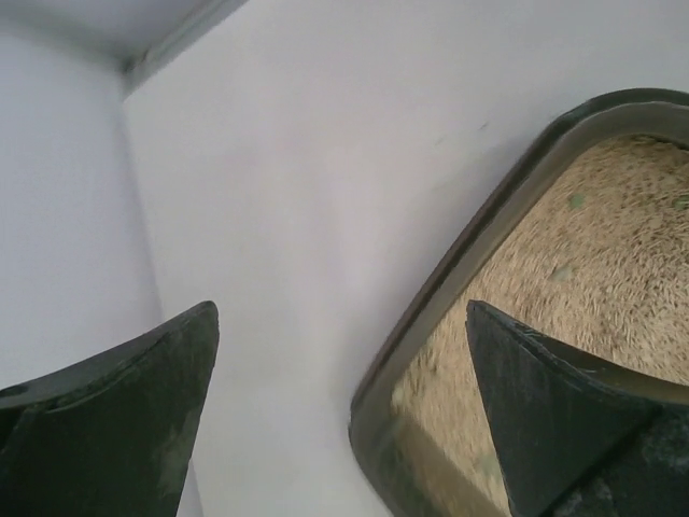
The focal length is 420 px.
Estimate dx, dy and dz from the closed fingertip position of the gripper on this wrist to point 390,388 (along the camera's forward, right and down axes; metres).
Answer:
(0.172, 0.035, 0.080)

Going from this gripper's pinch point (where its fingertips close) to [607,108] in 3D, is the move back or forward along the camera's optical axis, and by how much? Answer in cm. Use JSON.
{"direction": "forward", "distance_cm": 8.2}

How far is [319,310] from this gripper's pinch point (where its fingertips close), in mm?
289

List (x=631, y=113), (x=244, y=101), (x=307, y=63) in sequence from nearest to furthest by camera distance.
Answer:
(x=631, y=113)
(x=307, y=63)
(x=244, y=101)

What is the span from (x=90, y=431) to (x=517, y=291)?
0.306 metres

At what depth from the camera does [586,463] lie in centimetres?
7.5

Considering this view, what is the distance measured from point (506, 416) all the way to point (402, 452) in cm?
24.1

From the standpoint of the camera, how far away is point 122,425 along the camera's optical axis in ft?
0.282

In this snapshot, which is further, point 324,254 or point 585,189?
point 324,254

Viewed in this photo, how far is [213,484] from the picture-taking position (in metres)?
0.515

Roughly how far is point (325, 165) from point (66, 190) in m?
0.342

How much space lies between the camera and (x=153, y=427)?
0.099 meters

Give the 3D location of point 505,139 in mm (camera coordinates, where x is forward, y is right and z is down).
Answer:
(342, 129, -98)

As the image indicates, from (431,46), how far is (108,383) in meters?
0.381

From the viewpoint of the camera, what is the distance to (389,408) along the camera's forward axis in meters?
0.324

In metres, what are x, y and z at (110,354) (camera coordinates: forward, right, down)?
(0.097, -0.055, 0.022)

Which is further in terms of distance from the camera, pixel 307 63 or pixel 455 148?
pixel 307 63

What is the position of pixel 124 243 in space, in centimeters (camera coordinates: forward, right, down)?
(56.5, -30.3, -2.1)

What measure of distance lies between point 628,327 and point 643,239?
6.1 centimetres

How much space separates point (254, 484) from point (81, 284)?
314mm

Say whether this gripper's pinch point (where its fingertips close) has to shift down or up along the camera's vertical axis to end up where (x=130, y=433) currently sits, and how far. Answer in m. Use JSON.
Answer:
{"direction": "down", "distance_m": 0.019}

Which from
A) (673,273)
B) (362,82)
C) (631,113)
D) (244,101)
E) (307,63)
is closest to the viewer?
(631,113)

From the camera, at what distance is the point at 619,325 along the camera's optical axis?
28.9 centimetres

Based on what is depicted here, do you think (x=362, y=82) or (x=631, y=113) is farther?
(x=362, y=82)

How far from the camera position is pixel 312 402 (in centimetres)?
44.0

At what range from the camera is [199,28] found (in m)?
0.526

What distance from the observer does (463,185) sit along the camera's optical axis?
0.360 m
